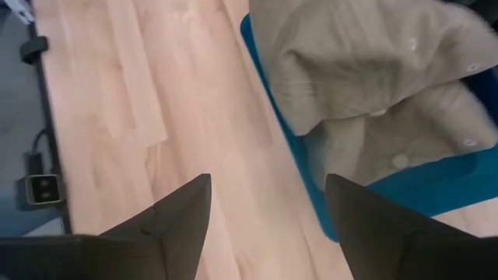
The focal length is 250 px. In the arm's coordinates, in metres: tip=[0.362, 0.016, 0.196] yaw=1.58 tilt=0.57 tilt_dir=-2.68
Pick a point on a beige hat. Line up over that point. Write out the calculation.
Beige hat: at (374, 85)
Spot straight below the gripper: (302, 180)
Gap right in the picture ≈ 0.069 m
Gap up in the picture ≈ 0.081 m
Picture right, in the arm's axes = (cos(yaw), sin(yaw)) = (cos(1.58), sin(1.58)) = (-0.009, 1.000)
Picture up, in the arm's axes = (-sin(yaw), cos(yaw)) = (-1.000, -0.009)
Move = gap right · picture right + gap up · picture up = 0.069 · (-0.009, 1.000) + 0.081 · (-1.000, -0.009) = (-0.082, 0.068) m
Goal = tip + move = (0.362, 0.016) + (-0.082, 0.068) = (0.280, 0.084) m
Length of the move = √((-0.082)² + 0.068²) = 0.107 m
Lined up before moving (within 0.02 m)? 0.107 ≥ 0.02, so no
